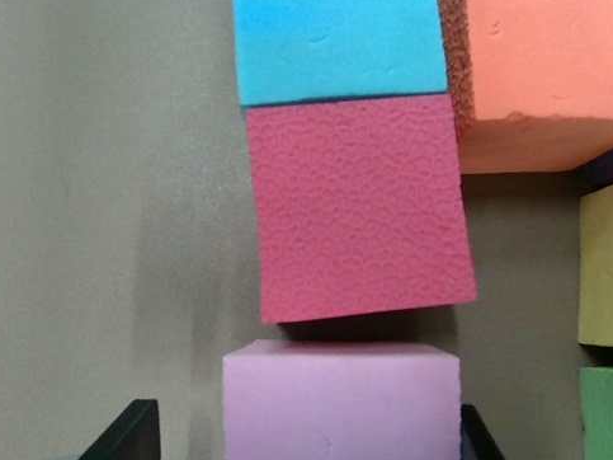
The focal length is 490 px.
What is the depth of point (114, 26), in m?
0.202
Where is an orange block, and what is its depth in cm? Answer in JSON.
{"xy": [556, 48], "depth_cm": 14.6}
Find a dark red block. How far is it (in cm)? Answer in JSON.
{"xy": [358, 205], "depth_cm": 13.7}
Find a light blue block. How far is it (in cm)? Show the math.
Position in the image: (333, 17)
Edges: (234, 20), (437, 5)
Size in the image = sqrt((437 - 234)^2 + (20 - 5)^2) = 204 px
Real size: about 6.0 cm
Depth = focal length * real size / size in the image = 490 * 6.0 / 204 = 14.4 cm
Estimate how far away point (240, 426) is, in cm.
12.8
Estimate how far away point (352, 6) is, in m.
0.144
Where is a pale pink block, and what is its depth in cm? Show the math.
Position in the image: (340, 442)
Edges: (225, 441), (460, 441)
Size in the image = 460 - 225 = 235 px
Real size: about 6.2 cm
Depth = focal length * real size / size in the image = 490 * 6.2 / 235 = 12.9 cm
